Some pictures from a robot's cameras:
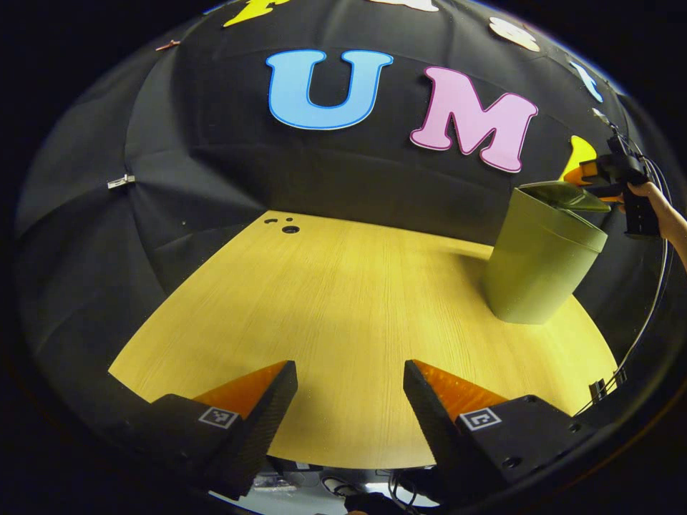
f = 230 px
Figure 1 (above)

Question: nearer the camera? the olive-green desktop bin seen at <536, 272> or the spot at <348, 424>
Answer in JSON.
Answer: {"result": "spot at <348, 424>"}

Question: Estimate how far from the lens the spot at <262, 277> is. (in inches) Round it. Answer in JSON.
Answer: {"result_in": 18}

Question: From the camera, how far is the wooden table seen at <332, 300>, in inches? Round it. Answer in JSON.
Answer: {"result_in": 17}

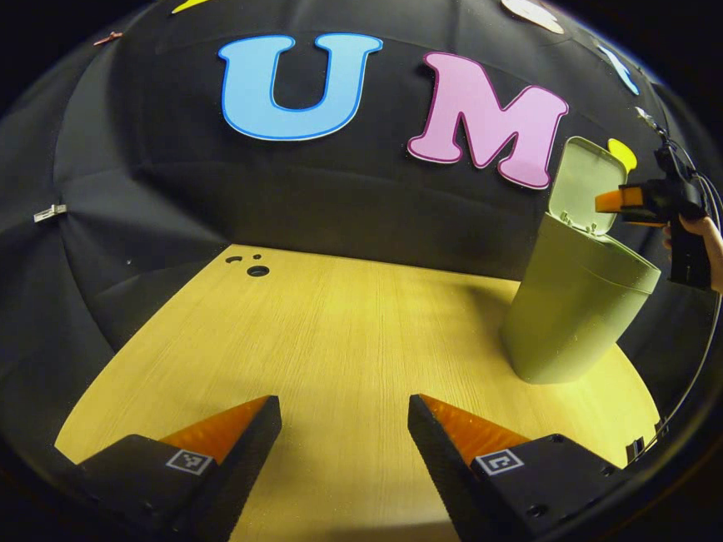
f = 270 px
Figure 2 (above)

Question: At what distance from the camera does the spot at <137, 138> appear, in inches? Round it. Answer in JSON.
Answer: {"result_in": 16}

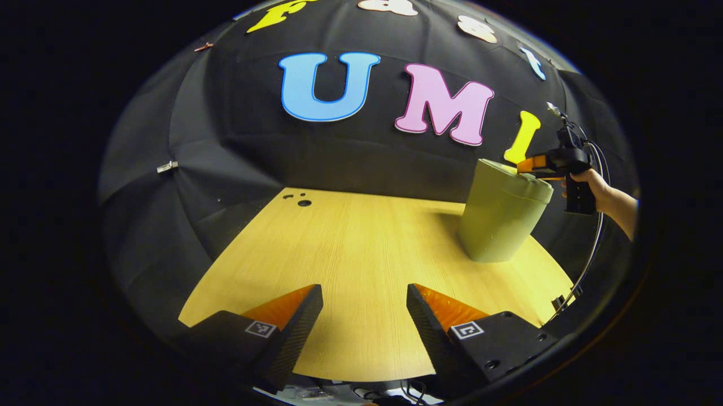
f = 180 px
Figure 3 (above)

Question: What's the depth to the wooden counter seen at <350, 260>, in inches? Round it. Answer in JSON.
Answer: {"result_in": 17}

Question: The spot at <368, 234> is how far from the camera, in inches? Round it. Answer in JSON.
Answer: {"result_in": 21}

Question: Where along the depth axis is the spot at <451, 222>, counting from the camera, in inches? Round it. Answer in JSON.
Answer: {"result_in": 25}

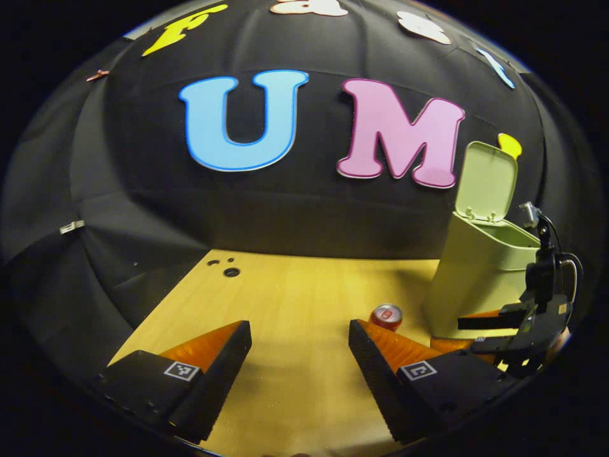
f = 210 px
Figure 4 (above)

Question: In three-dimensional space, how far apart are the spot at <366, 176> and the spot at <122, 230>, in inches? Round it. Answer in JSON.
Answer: {"result_in": 31}

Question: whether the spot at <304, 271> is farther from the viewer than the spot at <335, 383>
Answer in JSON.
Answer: {"result": true}

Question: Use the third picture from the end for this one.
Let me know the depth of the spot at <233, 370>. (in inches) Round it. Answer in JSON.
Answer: {"result_in": 13}

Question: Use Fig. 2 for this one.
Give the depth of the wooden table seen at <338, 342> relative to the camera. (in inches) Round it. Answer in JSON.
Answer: {"result_in": 17}

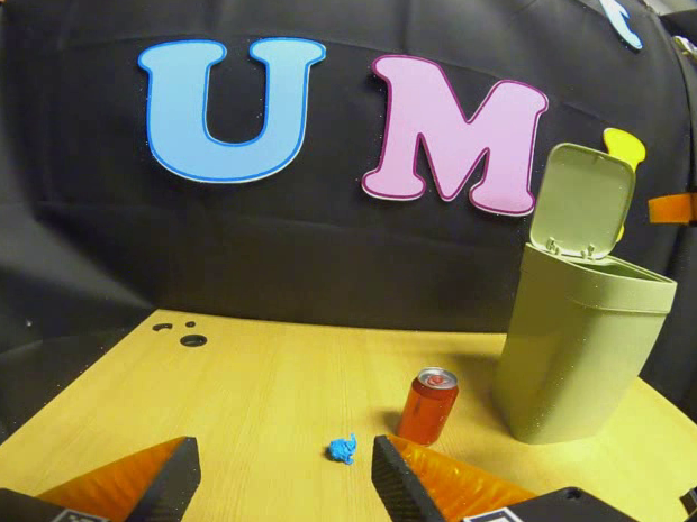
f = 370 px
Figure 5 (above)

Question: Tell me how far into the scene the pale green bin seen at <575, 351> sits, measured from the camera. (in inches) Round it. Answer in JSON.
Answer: {"result_in": 14}

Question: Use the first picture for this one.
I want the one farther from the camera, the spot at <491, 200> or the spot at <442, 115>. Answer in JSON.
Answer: {"result": "spot at <491, 200>"}

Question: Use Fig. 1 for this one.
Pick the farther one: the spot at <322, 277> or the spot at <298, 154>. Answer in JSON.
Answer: {"result": "spot at <298, 154>"}

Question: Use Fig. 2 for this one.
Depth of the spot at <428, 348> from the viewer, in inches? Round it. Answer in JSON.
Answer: {"result_in": 17}

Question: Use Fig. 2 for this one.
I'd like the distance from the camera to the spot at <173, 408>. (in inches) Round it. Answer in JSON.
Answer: {"result_in": 9}

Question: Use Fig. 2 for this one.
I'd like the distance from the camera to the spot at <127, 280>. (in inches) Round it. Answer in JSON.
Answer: {"result_in": 21}

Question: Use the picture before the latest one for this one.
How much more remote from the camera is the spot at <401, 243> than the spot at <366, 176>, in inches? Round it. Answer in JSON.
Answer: {"result_in": 5}

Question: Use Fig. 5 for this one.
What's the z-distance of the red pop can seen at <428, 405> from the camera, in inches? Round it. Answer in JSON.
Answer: {"result_in": 16}

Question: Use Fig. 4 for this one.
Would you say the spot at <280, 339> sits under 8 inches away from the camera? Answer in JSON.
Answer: {"result": false}

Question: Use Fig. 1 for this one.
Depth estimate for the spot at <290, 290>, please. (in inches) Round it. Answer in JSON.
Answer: {"result_in": 17}

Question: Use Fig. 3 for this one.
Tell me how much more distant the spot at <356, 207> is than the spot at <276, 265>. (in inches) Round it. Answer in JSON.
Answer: {"result_in": 12}

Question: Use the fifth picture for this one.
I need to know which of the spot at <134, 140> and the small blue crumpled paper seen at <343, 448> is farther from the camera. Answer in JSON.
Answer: {"result": "spot at <134, 140>"}

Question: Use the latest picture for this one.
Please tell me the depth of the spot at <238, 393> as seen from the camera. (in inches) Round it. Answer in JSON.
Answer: {"result_in": 19}

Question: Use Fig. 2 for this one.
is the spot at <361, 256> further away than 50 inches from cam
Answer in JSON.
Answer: {"result": false}

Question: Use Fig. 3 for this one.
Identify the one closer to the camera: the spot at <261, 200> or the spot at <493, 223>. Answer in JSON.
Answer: {"result": "spot at <493, 223>"}

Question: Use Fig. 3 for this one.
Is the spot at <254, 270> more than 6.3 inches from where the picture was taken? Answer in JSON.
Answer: {"result": true}

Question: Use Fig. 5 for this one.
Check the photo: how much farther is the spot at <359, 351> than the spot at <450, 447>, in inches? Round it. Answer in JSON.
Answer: {"result_in": 10}

